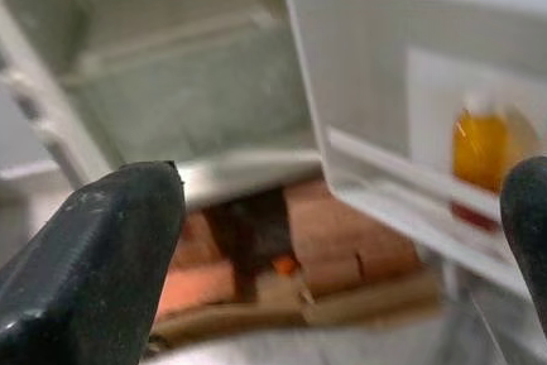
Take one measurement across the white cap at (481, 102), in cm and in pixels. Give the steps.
Actual size ~ 3.6 cm
Edge pixels: (464, 102), (495, 102)
Size in the image = 495 - 464 = 31 px
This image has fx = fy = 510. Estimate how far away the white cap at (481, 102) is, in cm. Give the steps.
Distance from the camera = focal length * actual size / size in the image = 510 * 3.6 / 31 = 59.2 cm
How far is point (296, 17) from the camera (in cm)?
55.5
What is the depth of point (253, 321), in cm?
91.7
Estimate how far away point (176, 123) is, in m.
0.87
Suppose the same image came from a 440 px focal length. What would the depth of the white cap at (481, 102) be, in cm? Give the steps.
Distance from the camera = focal length * actual size / size in the image = 440 * 3.6 / 31 = 51.1 cm
